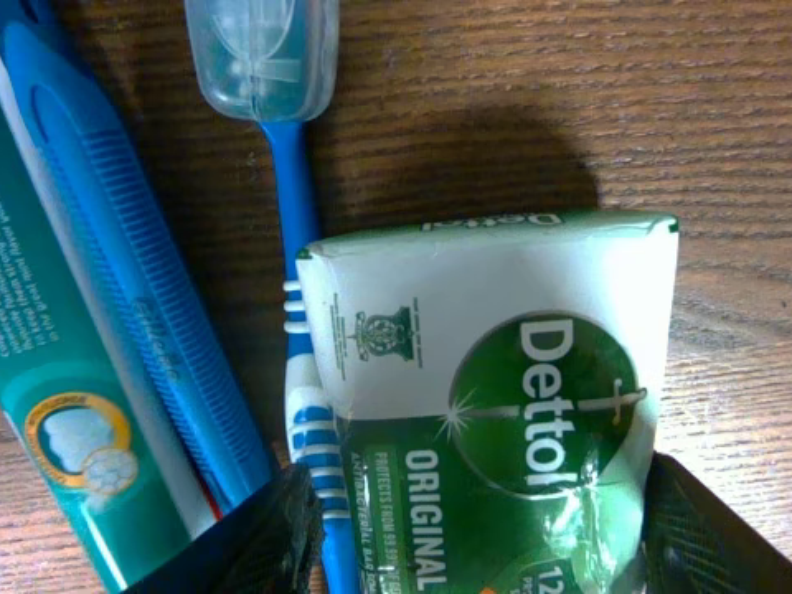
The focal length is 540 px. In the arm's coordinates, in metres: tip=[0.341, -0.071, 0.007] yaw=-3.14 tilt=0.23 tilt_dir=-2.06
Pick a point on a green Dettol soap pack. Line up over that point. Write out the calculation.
Green Dettol soap pack: at (487, 319)
Going straight down, the gripper lands at: (454, 491)
Error right in the image ≈ 0.003 m
Error up in the image ≈ 0.035 m
Image right, in the arm's axes = (cos(yaw), sin(yaw)) = (cos(-3.14), sin(-3.14)) = (-1.000, -0.002)
Image up, in the arm's axes = (-sin(yaw), cos(yaw)) = (0.002, -1.000)
Move = error right × image right + error up × image up = 0.003 × (-1.000, -0.002) + 0.035 × (0.002, -1.000) = (-0.003, -0.035) m
Goal = tip + move = (0.341, -0.071) + (-0.003, -0.035) = (0.338, -0.106) m
Length of the move = √((-0.003)² + (-0.035)²) = 0.035 m
Lined up before the move (within 0.02 m)? 0.035 ≥ 0.02, so no
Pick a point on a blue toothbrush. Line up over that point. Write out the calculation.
Blue toothbrush: at (70, 116)
Going straight down, the gripper lands at: (454, 491)
Error right in the image ≈ -0.054 m
Error up in the image ≈ 0.062 m
Image right, in the arm's axes = (cos(yaw), sin(yaw)) = (cos(-3.14), sin(-3.14)) = (-1.000, -0.002)
Image up, in the arm's axes = (-sin(yaw), cos(yaw)) = (0.002, -1.000)
Move = error right × image right + error up × image up = -0.054 × (-1.000, -0.002) + 0.062 × (0.002, -1.000) = (0.054, -0.062) m
Goal = tip + move = (0.341, -0.071) + (0.054, -0.062) = (0.395, -0.133) m
Length of the move = √(0.054² + (-0.062)²) = 0.082 m
Lined up before the move (within 0.02 m)? 0.082 ≥ 0.02, so no
